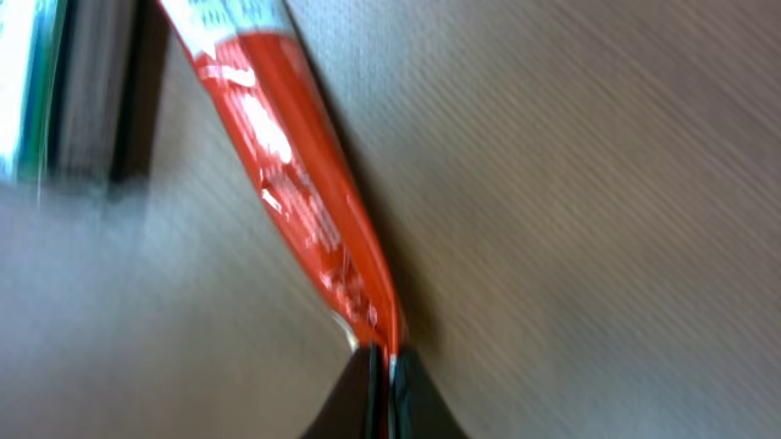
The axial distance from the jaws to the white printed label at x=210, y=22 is 4.0 cm.
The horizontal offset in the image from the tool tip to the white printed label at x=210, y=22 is 4.5 cm left.
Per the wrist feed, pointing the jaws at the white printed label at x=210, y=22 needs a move up.
